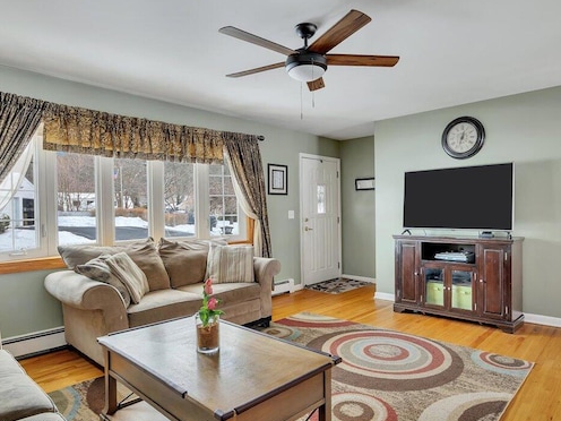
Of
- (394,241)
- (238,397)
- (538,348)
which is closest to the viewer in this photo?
(238,397)

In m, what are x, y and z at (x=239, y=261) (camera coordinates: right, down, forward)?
(-0.42, 0.53, 4.06)

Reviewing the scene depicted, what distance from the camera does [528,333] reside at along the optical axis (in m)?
3.63

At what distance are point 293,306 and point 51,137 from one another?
3.15 metres

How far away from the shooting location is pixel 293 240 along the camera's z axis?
5.80 m

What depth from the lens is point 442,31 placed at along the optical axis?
2.58 m

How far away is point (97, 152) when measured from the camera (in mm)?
3836

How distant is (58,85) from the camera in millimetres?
3640

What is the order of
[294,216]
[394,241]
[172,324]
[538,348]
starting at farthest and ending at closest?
[294,216], [394,241], [538,348], [172,324]

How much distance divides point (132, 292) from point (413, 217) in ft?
10.3

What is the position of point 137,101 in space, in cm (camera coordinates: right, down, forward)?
(-148, -114, 417)

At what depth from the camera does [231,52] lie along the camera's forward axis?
2.99 m

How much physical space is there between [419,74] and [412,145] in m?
1.56

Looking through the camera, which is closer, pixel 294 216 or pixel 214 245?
pixel 214 245

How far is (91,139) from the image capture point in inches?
149

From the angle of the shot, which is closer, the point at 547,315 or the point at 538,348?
the point at 538,348

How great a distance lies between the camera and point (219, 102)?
4441 millimetres

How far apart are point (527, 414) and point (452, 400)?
16.5 inches

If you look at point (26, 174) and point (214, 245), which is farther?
point (214, 245)

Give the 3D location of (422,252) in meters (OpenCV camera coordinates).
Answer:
(1.61, 0.48, 4.33)

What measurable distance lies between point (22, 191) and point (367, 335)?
3.34 meters

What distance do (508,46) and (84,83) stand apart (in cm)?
367

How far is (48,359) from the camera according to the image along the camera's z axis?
3.41 m
